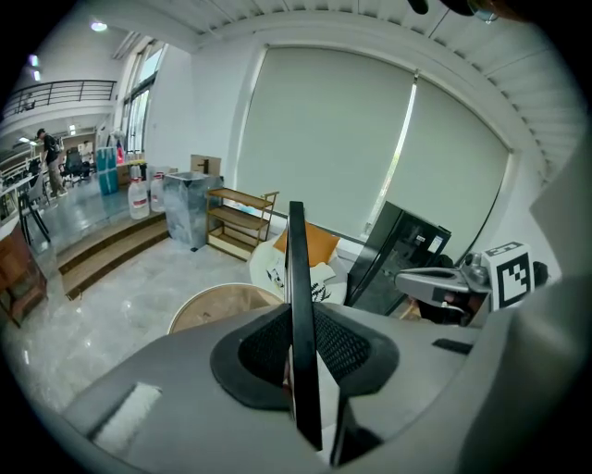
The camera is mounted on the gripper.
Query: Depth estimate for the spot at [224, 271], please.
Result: 49.8 inches.
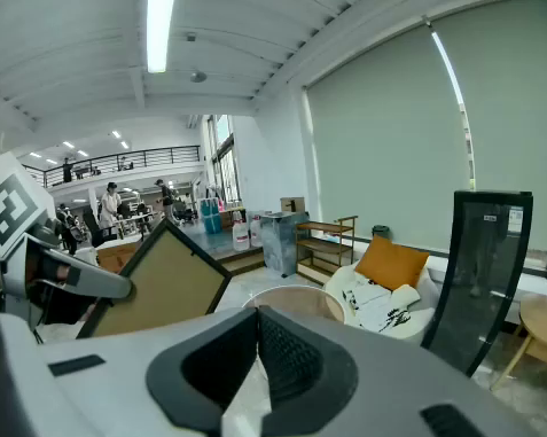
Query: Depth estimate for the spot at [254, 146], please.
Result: 125.8 inches.
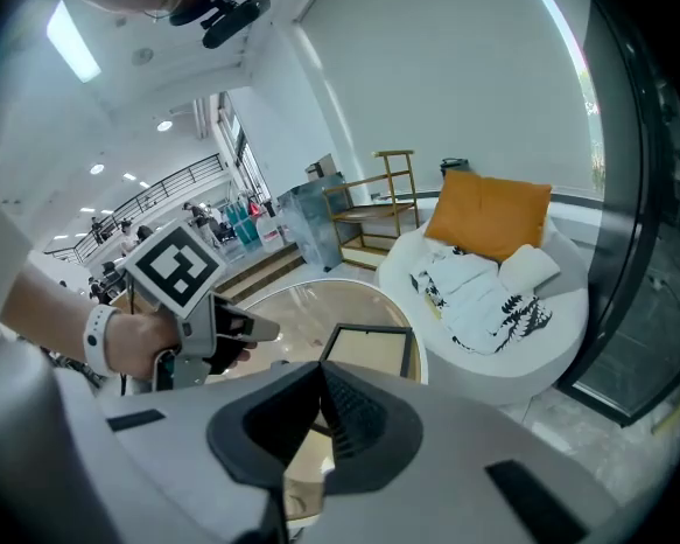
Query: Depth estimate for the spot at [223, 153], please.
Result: 179.5 inches.
